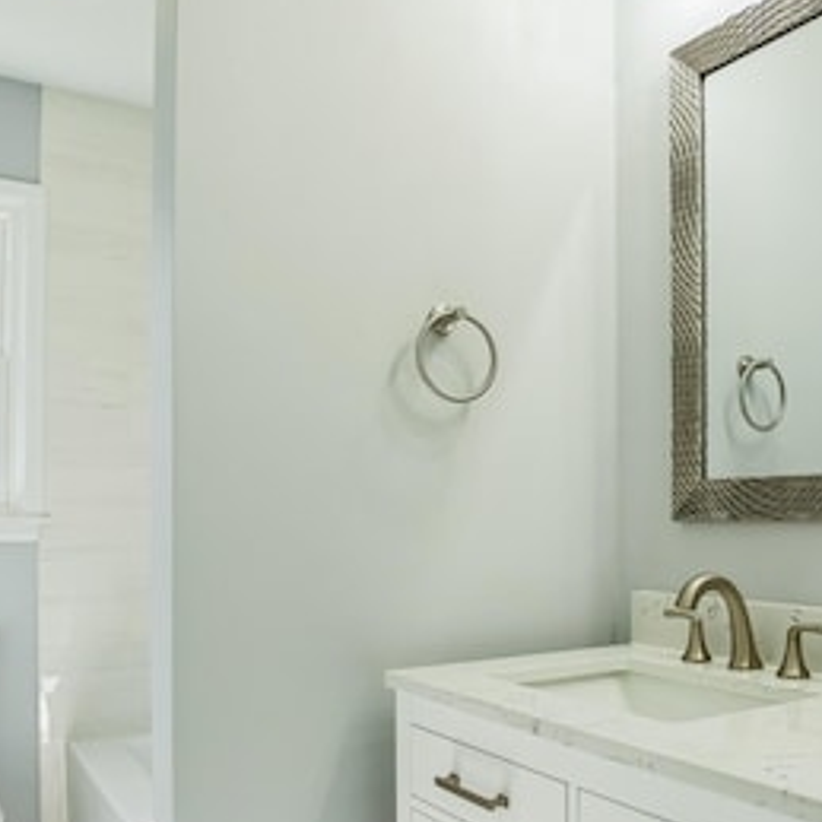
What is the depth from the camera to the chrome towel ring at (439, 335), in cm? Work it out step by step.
Opposite edges: (455, 305), (455, 405)
True size across the line of sight ≈ 18.9 cm
Apparent size = 405 - 305 = 100 px
Focal length ≈ 840 px
Depth = focal length · true size / apparent size = 840 · 18.9 / 100 = 158.8 cm
